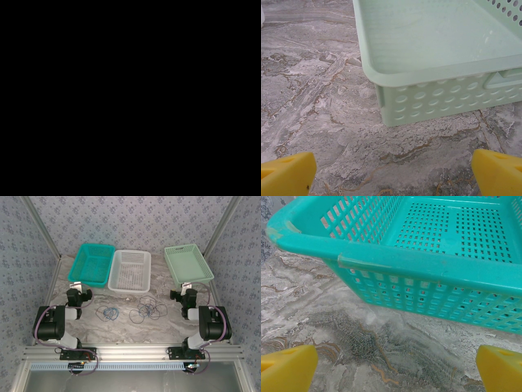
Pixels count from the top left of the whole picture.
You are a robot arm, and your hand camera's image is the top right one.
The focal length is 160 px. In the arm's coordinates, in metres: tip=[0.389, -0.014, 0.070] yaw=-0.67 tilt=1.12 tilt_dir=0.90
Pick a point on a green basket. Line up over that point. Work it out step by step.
Green basket: pixel (432, 73)
Going straight down, the gripper lands at: (393, 179)
Gap right in the image ≈ 0.024 m
Gap up in the image ≈ 0.038 m
Image right, in the arm's axes = (cos(yaw), sin(yaw)) = (cos(-0.67), sin(-0.67)) = (0.784, -0.621)
Image up, in the arm's axes = (-sin(yaw), cos(yaw)) = (0.621, 0.784)
Move = gap right × image right + gap up × image up = 0.024 × (0.784, -0.621) + 0.038 × (0.621, 0.784) = (0.042, 0.015) m
Target = tip + move = (0.389, -0.014) + (0.042, 0.015) = (0.431, 0.001) m
Length of the move = √(0.042² + 0.015²) = 0.045 m
Already lined up (within 0.02 m)? 0.045 ≥ 0.02, so no
